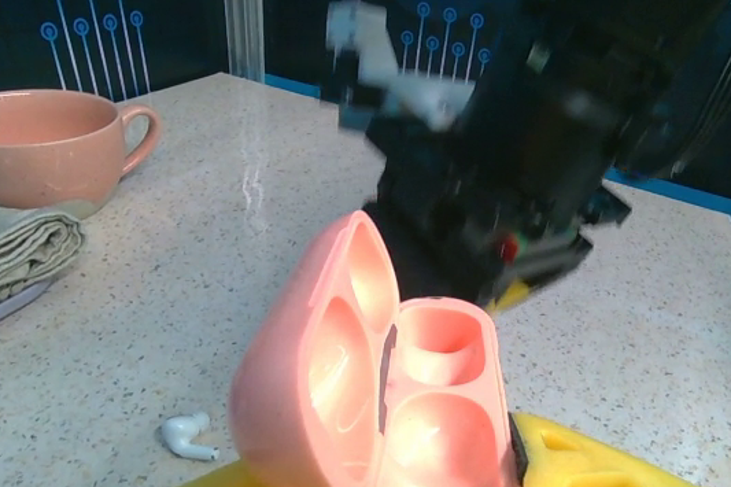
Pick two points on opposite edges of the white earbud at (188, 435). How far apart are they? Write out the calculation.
True size ≈ 2.1 cm
Edges: (184, 416), (193, 459)
Size in pixels = sqrt((193 - 184)^2 + (459 - 416)^2) = 44 px
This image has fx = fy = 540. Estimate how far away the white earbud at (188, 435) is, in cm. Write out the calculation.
Depth = focal length * true size / size in pixels = 540 * 2.1 / 44 = 25.8 cm
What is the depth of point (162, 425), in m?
0.27
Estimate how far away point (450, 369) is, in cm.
9.3
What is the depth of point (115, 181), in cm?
42.5
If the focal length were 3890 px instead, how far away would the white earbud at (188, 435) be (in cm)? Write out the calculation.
Depth = focal length * true size / size in pixels = 3890 * 2.1 / 44 = 185.7 cm
